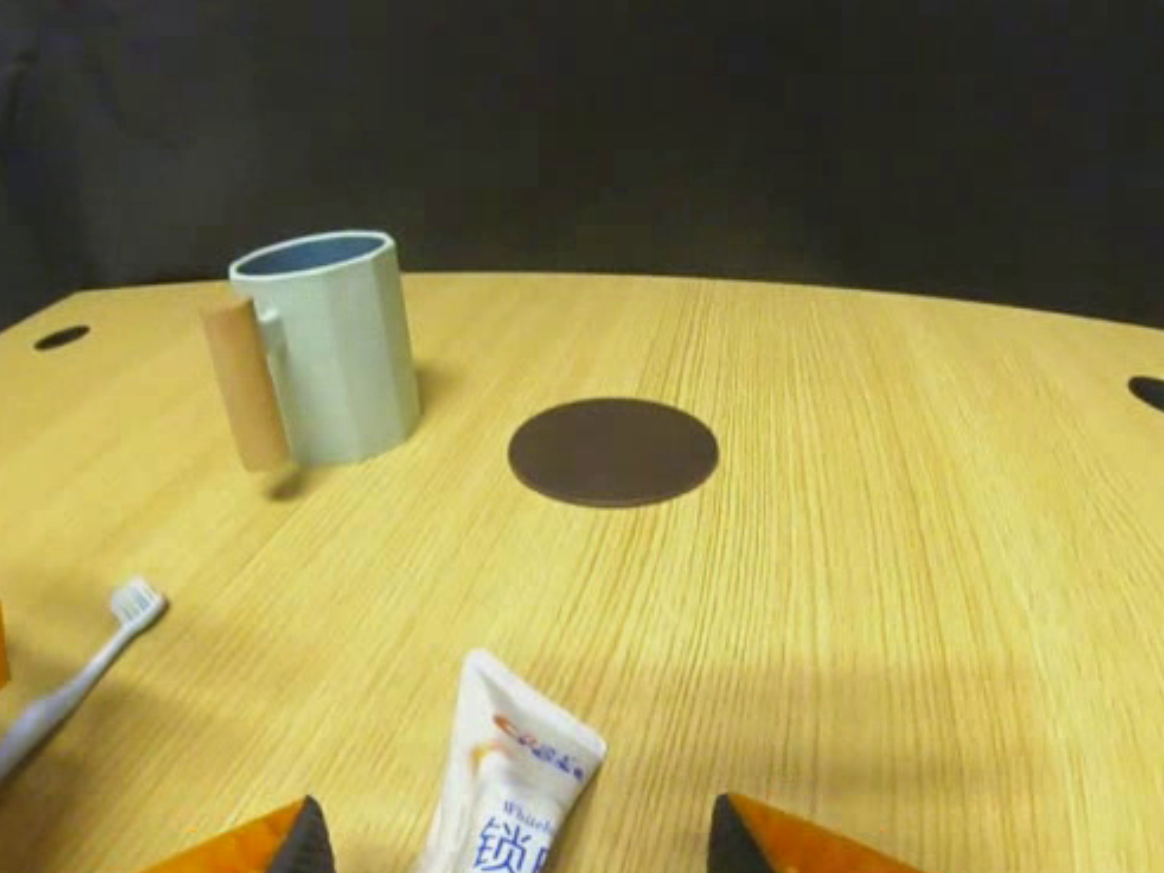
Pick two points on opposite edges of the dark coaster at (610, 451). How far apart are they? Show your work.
Physical span ≈ 8.6 cm
Edges: (508, 453), (717, 453)
Span in pixels = 717 - 508 = 209 px
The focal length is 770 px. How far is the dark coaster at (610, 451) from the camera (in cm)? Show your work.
Depth = focal length · physical span / span in pixels = 770 · 8.6 / 209 = 31.7 cm
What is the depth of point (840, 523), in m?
0.254
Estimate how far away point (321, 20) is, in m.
0.432
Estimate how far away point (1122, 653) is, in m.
0.178
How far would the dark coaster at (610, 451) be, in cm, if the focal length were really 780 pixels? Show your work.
Depth = focal length · physical span / span in pixels = 780 · 8.6 / 209 = 32.1 cm
